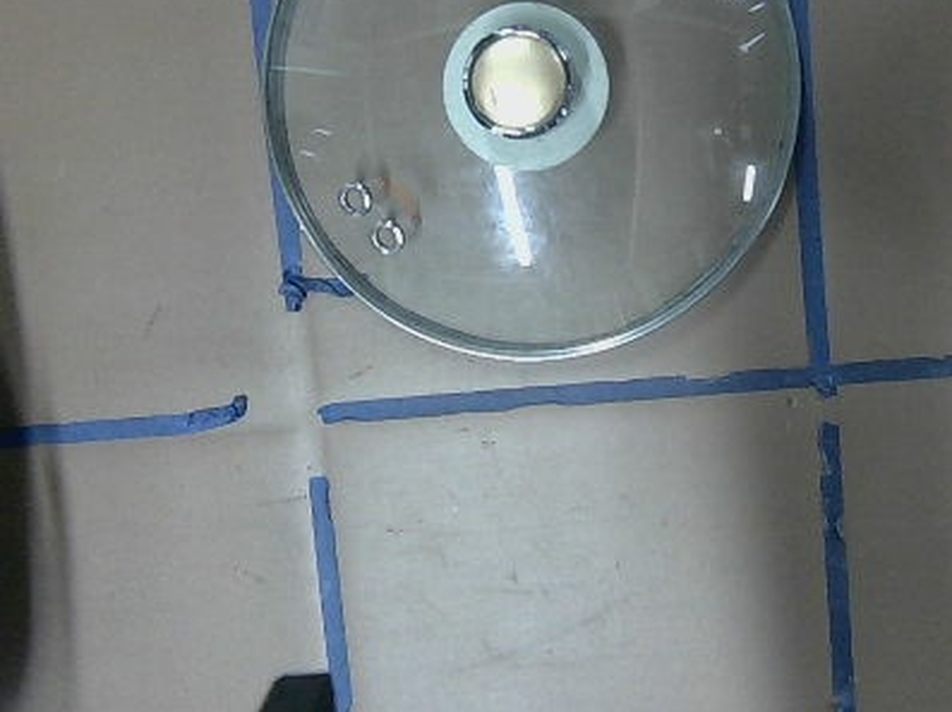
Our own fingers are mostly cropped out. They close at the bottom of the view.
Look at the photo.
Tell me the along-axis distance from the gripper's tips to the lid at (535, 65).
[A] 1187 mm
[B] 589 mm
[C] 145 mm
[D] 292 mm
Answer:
[D]
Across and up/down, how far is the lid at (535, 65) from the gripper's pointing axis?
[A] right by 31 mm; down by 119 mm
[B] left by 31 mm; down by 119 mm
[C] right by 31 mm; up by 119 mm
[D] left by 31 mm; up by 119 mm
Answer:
[D]
